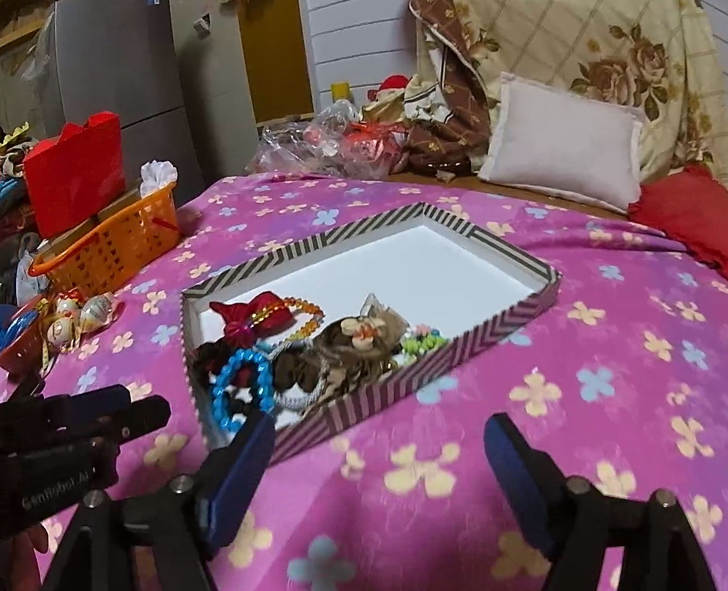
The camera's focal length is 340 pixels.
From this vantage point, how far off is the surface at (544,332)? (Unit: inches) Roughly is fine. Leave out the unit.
11
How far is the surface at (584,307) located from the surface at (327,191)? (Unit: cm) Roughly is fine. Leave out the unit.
54
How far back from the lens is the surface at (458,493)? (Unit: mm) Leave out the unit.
168
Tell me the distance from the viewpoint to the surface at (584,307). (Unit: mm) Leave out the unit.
289
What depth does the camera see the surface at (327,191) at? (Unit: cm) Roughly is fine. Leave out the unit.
67
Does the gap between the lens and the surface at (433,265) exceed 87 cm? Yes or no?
no
